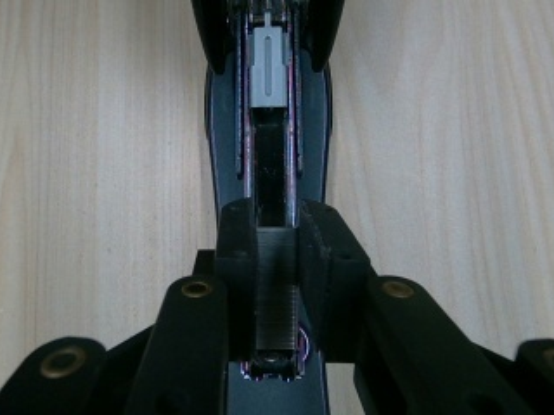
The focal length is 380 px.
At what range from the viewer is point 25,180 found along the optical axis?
6.41 inches

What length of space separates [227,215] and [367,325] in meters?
0.04

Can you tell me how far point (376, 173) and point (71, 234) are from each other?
0.14 meters

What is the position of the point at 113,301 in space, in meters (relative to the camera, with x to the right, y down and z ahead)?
(-0.071, 0.041, 0.157)

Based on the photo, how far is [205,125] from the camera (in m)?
0.16

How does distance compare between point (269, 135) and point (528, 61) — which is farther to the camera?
point (528, 61)

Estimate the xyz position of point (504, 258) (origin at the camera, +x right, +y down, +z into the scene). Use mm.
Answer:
(93, 21, 163)

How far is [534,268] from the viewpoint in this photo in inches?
6.41

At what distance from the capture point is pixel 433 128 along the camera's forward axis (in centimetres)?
16.9

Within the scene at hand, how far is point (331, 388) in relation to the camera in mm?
154

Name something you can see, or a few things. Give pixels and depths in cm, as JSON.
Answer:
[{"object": "open channel", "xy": [270, 159], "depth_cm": 12.2}, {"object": "staple strip", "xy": [276, 300], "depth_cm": 9.7}]

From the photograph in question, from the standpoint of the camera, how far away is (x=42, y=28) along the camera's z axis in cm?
17.2

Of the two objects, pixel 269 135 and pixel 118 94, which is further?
pixel 118 94

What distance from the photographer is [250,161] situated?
0.404ft

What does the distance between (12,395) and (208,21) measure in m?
0.12

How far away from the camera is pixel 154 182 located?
16.4 centimetres

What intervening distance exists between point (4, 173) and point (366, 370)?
176 millimetres

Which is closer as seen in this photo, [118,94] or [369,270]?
[369,270]
